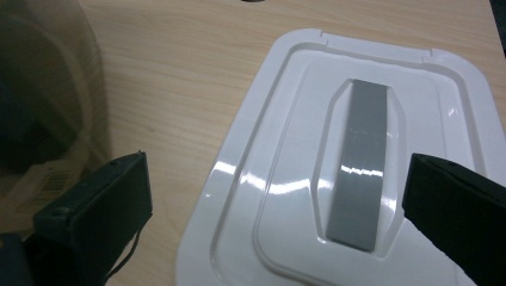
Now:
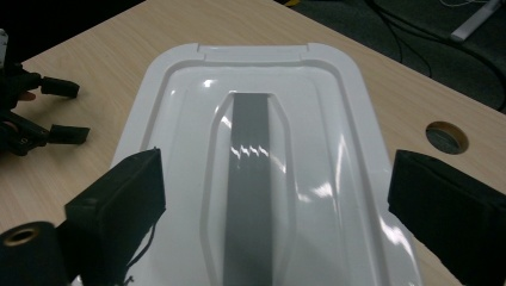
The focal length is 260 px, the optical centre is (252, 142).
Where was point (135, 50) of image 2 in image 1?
out of view
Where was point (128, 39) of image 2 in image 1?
out of view
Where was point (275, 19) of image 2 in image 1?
out of view
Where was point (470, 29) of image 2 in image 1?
out of view
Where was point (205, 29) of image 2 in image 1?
out of view
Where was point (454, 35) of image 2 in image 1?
out of view
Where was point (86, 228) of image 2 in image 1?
on the gripper
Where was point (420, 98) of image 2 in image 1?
out of view
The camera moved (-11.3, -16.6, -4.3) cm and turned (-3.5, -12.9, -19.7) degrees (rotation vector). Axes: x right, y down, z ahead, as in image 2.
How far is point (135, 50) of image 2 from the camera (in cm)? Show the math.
Same point in image 1: out of view, so can't triangulate
Estimated depth ≈ 42.4 cm
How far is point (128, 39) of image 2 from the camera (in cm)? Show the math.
Same point in image 1: out of view, so can't triangulate
Estimated depth ≈ 43.9 cm
